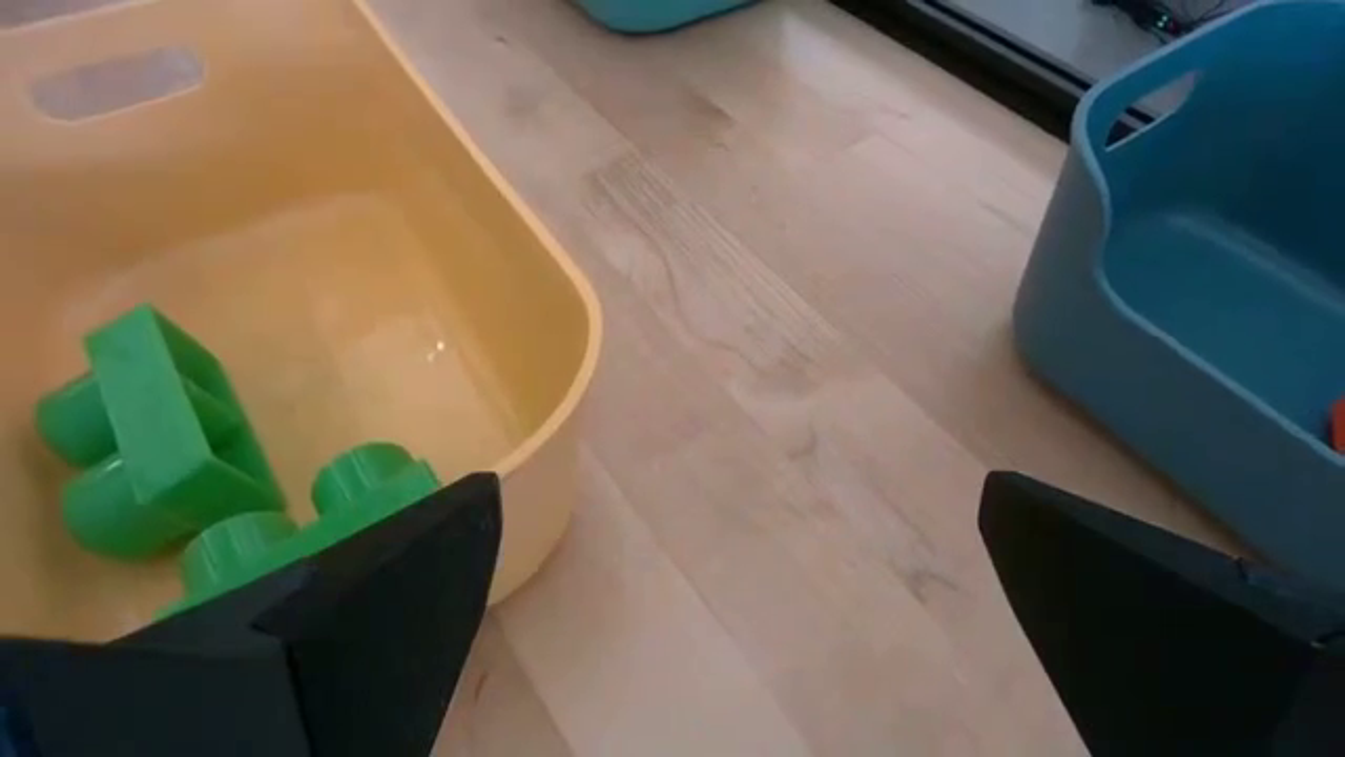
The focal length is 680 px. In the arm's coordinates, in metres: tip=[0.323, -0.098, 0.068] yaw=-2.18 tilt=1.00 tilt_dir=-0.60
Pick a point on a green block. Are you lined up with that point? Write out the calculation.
Green block: pixel (141, 421)
Going straight down, the gripper lands at: (721, 632)
Offset right in the picture: about -0.140 m
Offset up in the picture: about 0.038 m
Picture right, in the arm's axes = (cos(yaw), sin(yaw)) = (cos(-2.18), sin(-2.18)) = (-0.572, -0.820)
Picture up, in the arm's axes = (-sin(yaw), cos(yaw)) = (0.820, -0.572)
Move = offset right * picture right + offset up * picture up = -0.140 * (-0.572, -0.820) + 0.038 * (0.820, -0.572) = (0.111, 0.093) m
Goal = tip + move = (0.323, -0.098) + (0.111, 0.093) = (0.434, -0.005) m
Distance to move = sqrt(0.111^2 + 0.093^2) = 0.145 m
Lined up (within 0.02 m)? 0.145 >= 0.02, so no
